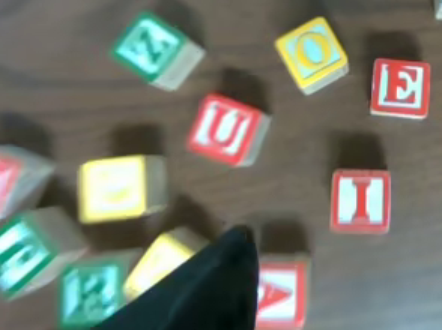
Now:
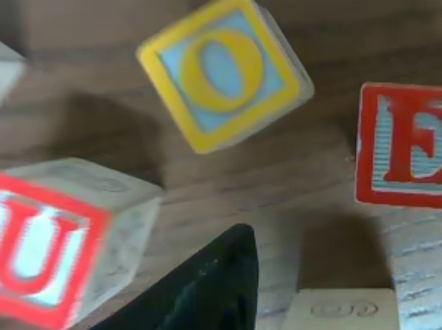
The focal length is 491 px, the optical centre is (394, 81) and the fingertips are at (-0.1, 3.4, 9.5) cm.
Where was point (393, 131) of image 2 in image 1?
[388, 79]
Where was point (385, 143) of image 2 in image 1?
[385, 85]
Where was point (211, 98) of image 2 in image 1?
[307, 62]
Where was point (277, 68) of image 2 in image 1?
[336, 51]
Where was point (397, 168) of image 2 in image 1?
[390, 95]
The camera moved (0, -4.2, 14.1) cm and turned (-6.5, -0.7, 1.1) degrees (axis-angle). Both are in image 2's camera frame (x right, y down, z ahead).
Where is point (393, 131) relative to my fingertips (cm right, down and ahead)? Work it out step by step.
Match in image 1: (388, 79)
Lens distortion: small
Corrected for the turn = (388, 79) rotated by (6.5, 0.7, -1.1) degrees = (393, 23)
Shift in y = 23 - 131 = -108 px
Pixels from centre = 23 - 81 = -58 px
Depth = (focal length * move down - pixels from centre * move ahead) / shift = (491 * (-4.2) - (-58) * 14.1) / (-108) = (-2062.2 - (-817.8)) / (-108) = -1244.4 / (-108) = 11.5 cm
Right of the camera = (x - centre x) * depth / focal length = (393 - 394) * 11.5 / 491 = 0.0 cm
Down from the camera = (y - centre y) * depth / focal length = (131 - 81) * 11.5 / 491 = 1.2 cm
From the fingertips = (right, down, depth) - fingertips = (0.0, 1.2, 11.5) - (-0.1, 3.4, 9.5) = (0.1, -2.2, 2.0) cm
Between the fingers? no
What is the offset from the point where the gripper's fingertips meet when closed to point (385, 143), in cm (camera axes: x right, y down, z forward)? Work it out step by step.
Match in image 1: (385, 85)
Lens distortion: small
Corrected for the turn = (385, 85) rotated by (6.5, 0.7, -1.1) degrees = (391, 29)
Shift in y = 29 - 143 = -114 px
Pixels from centre = 29 - 81 = -52 px
Depth = (focal length * move down - pixels from centre * move ahead) / shift = (491 * (-4.2) - (-52) * 14.1) / (-114) = (-2062.2 - (-733.2)) / (-114) = -1329 / (-114) = 11.7 cm
Right of the camera = (x - centre x) * depth / focal length = (385 - 394) * 11.7 / 491 = -0.2 cm
Down from the camera = (y - centre y) * depth / focal length = (143 - 81) * 11.7 / 491 = 1.5 cm
From the fingertips = (right, down, depth) - fingertips = (-0.2, 1.5, 11.7) - (-0.1, 3.4, 9.5) = (-0.1, -1.9, 2.2) cm
Between the fingers? no
